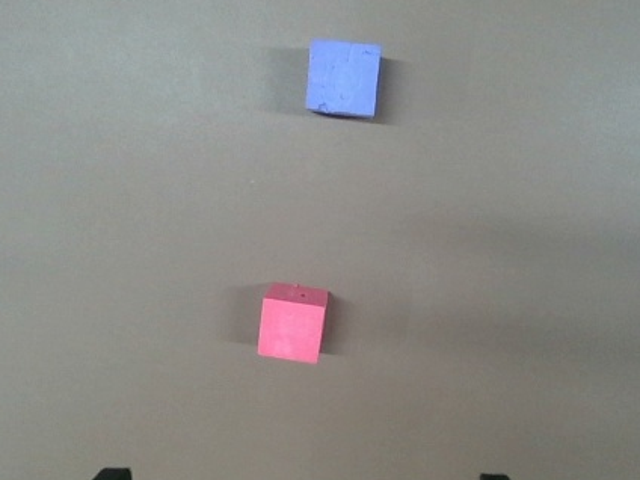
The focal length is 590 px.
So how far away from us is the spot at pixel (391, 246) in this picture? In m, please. Approx. 0.603 metres.
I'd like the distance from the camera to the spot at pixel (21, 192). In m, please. Approx. 0.618 metres.
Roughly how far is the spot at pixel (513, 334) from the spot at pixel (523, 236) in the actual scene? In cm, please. Approx. 10.6 centimetres.
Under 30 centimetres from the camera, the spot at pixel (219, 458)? No.
